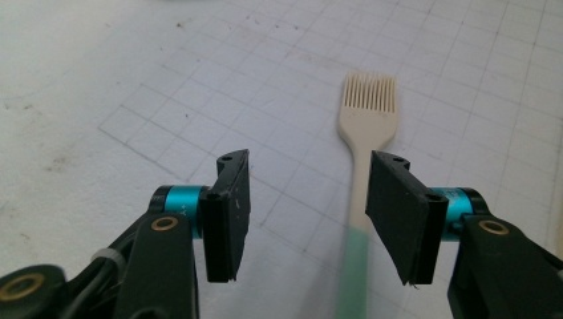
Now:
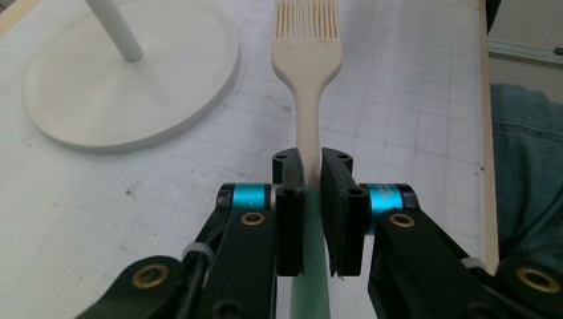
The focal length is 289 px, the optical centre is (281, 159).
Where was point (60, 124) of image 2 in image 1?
out of view
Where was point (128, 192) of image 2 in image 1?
[178, 25]
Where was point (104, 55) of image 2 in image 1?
out of view
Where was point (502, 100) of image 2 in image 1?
out of view
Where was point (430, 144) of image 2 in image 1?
[516, 31]
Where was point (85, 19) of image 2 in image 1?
out of view
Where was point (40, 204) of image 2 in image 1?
[93, 23]
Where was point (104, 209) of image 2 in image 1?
[152, 35]
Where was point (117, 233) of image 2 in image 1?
[160, 54]
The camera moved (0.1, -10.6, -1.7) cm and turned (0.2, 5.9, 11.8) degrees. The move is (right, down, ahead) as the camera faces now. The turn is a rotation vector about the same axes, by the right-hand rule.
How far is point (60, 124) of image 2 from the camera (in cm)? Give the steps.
Match in image 1: out of view, so can't triangulate
Estimated depth ≈ 24.6 cm
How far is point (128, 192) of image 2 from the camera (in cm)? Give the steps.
Match in image 1: (178, 25)
Lens distortion: small
Without the rotation = (178, 25) rotated by (-0.2, -5.9, -11.8) degrees = (117, 48)
Disparity in y = 48 − 192 = -144 px
Pixels from centre = 48 − 159 = -111 px
Depth = (focal length × move down − pixels from centre × move ahead) / disparity = (289 × (-10.6) − (-111) × (-1.7)) / (-144) = (-3063.4 − 188.7) / (-144) = -3252.1 / (-144) = 22.6 cm
